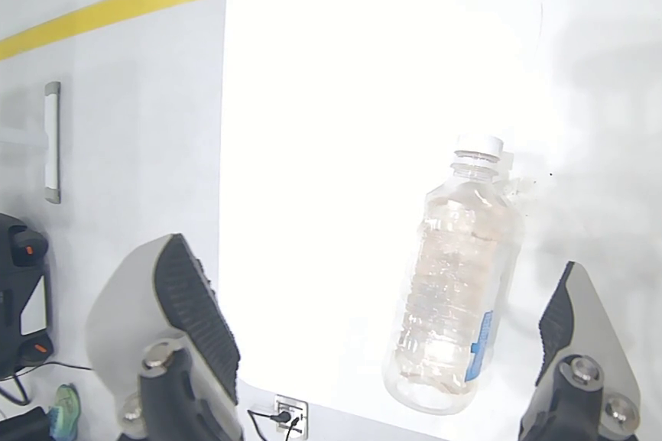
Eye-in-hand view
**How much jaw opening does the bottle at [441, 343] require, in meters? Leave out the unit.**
0.065

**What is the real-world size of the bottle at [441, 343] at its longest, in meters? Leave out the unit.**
0.215

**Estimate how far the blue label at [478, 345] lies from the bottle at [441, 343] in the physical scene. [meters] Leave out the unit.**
0.050

